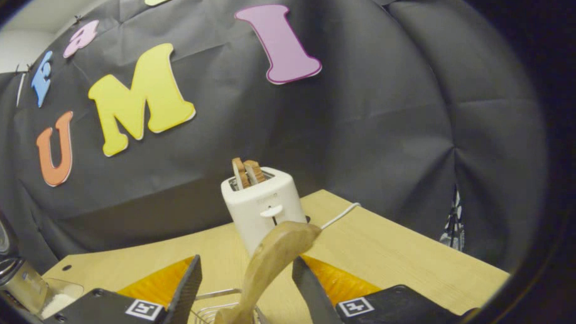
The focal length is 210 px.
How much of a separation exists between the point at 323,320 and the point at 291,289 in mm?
231

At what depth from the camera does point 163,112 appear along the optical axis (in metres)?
0.481

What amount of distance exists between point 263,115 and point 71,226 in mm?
911

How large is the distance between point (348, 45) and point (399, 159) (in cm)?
41.4

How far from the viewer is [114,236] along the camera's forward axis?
0.489 meters

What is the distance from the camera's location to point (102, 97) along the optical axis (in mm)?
442

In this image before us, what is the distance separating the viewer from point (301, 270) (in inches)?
4.81

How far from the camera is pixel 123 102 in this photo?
18.03 inches

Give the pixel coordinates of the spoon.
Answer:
(262, 270)

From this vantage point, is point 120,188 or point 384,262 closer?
point 384,262

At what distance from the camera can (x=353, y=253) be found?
0.310 meters

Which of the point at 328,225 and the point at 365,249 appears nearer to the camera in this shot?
the point at 365,249

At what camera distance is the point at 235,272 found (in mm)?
328

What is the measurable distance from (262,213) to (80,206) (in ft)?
2.374

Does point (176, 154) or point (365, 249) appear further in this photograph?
point (176, 154)

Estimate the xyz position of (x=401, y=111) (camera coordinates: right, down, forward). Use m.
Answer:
(0.361, -0.182, 0.557)

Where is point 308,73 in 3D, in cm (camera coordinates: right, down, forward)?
(6.7, -27.5, 52.1)

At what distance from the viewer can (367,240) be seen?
1.099ft

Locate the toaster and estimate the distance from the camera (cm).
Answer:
(262, 208), 31.9 cm
